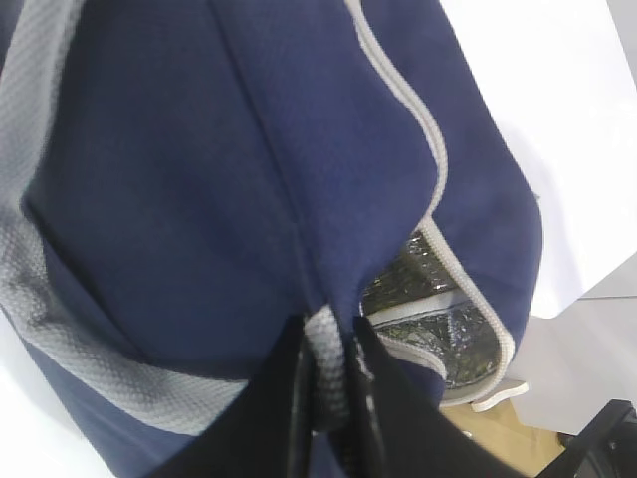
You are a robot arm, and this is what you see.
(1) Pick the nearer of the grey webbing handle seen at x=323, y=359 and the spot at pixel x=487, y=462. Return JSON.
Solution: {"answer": "spot at pixel x=487, y=462"}
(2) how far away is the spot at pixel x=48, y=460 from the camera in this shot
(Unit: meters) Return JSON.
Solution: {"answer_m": 0.232}
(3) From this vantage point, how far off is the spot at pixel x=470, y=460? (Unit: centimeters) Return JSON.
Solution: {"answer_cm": 6.4}
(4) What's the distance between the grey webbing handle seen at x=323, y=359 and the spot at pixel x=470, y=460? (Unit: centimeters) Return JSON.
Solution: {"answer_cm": 3.8}
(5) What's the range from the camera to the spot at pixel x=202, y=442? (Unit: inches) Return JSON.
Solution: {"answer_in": 2.7}
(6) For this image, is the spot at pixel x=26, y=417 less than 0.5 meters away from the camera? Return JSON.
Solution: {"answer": true}
